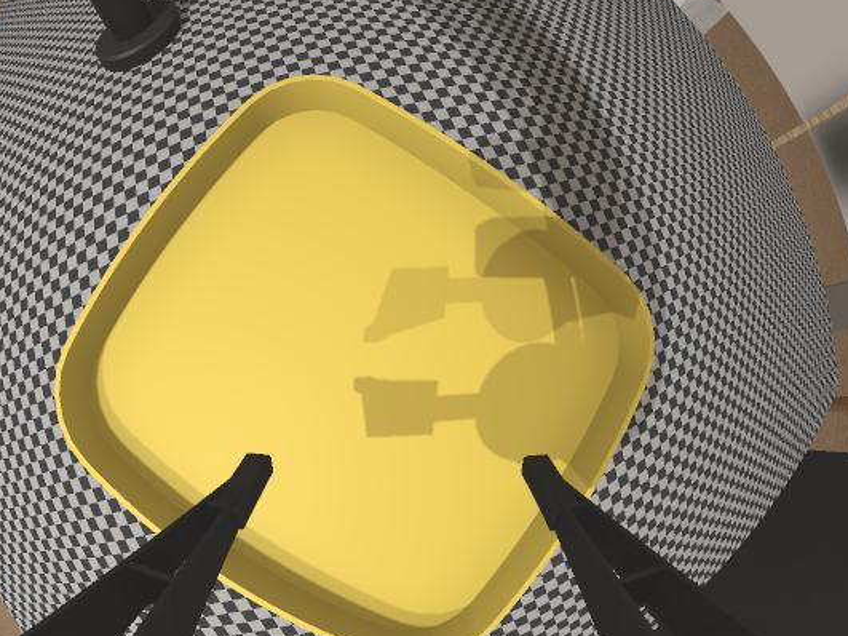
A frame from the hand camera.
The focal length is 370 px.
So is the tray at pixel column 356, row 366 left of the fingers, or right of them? left
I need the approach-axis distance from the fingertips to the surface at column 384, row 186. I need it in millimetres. approx. 144 millimetres
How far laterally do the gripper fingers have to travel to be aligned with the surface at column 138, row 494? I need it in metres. left: 0.15 metres
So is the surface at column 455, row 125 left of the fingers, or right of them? right
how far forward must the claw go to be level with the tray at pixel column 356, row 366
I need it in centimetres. approx. 10 centimetres
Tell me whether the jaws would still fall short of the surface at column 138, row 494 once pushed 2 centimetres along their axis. yep
